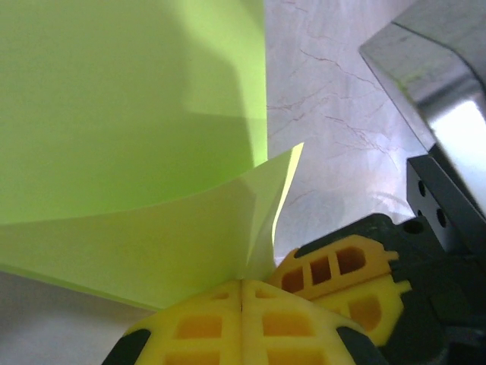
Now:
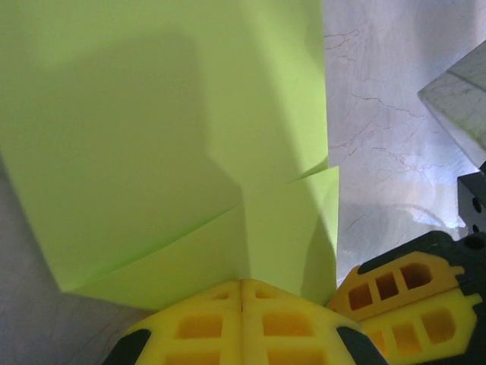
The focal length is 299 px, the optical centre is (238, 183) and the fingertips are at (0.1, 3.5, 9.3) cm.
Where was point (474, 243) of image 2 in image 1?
[413, 228]
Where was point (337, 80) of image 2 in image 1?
[281, 30]
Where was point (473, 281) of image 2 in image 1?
[405, 268]
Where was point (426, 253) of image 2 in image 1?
[364, 237]
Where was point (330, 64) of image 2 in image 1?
[272, 8]
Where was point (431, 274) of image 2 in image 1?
[366, 259]
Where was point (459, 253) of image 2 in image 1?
[396, 237]
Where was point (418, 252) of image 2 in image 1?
[356, 235]
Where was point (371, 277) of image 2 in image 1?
[306, 261]
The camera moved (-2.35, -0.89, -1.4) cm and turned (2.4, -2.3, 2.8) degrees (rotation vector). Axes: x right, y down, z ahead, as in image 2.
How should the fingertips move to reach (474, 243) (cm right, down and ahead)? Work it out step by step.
In image 1: (413, 228)
Lens distortion: small
Without the rotation = (413, 228) rotated by (-2.4, 2.3, -2.8) degrees = (433, 233)
Disparity in x = 433 − 474 = -41 px
Pixels from centre = 433 − 238 = 195 px
Depth = (focal length × move right − pixels from centre × move ahead) / disparity = (299 × (-2.35) − 195 × (-1.4)) / (-41) = (-702.65 − (-273)) / (-41) = -429.65 / (-41) = 10.5 cm
Right of the camera = (x − centre x) × depth / focal length = (474 − 238) × 10.5 / 299 = 8.3 cm
Down from the camera = (y − centre y) × depth / focal length = (243 − 183) × 10.5 / 299 = 2.1 cm
From the fingertips = (right, down, depth) − fingertips = (8.3, 2.1, 10.5) − (0.1, 3.5, 9.3) = (8.2, -1.4, 1.2) cm
Would the fingertips close on that exact spot? no
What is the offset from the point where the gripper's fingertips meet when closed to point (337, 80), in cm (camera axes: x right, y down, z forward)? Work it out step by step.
In image 1: (281, 30)
Lens distortion: small
Without the rotation = (281, 30) rotated by (-2.4, 2.3, -2.8) degrees = (285, 42)
Disparity in x = 285 − 337 = -52 px
Pixels from centre = 285 − 238 = 47 px
Depth = (focal length × move right − pixels from centre × move ahead) / disparity = (299 × (-2.35) − 47 × (-1.4)) / (-52) = (-702.65 − (-65.8)) / (-52) = -636.85 / (-52) = 12.2 cm
Right of the camera = (x − centre x) × depth / focal length = (337 − 238) × 12.2 / 299 = 4.0 cm
Down from the camera = (y − centre y) × depth / focal length = (80 − 183) × 12.2 / 299 = -4.2 cm
From the fingertips = (right, down, depth) − fingertips = (4.0, -4.2, 12.2) − (0.1, 3.5, 9.3) = (3.9, -7.7, 2.9) cm
Would the fingertips close on that exact spot? no
